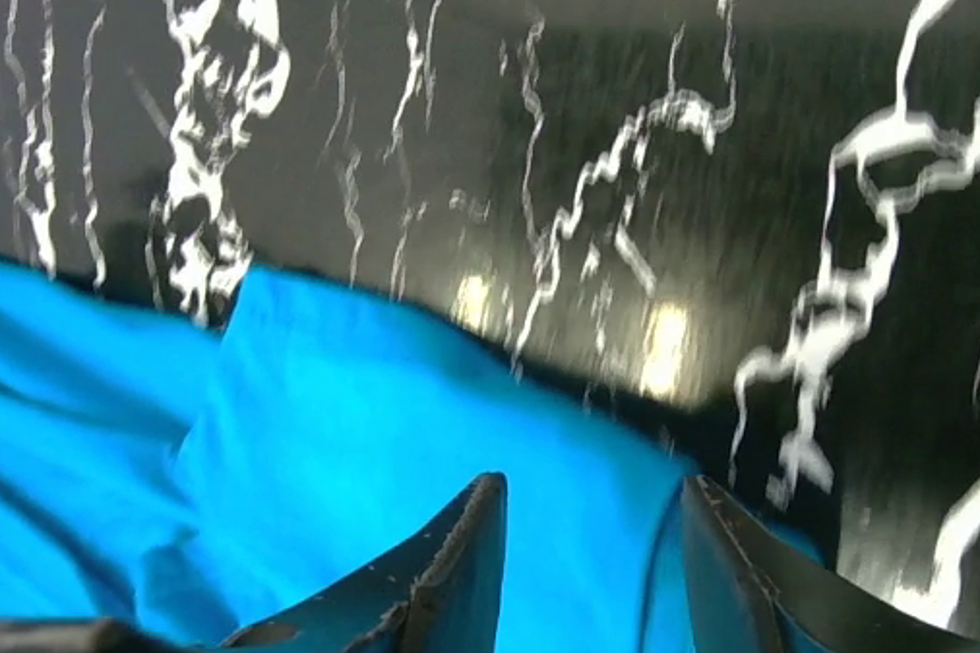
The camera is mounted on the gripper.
How much lateral travel brings the tool tip in line with the blue cloth at x=181, y=479?
Answer:
Looks like 0.141 meters left.
The blue cloth at x=181, y=479: how far in front of the fingers, along the direction the hand points?
Answer:
0.062 meters in the pointing direction.
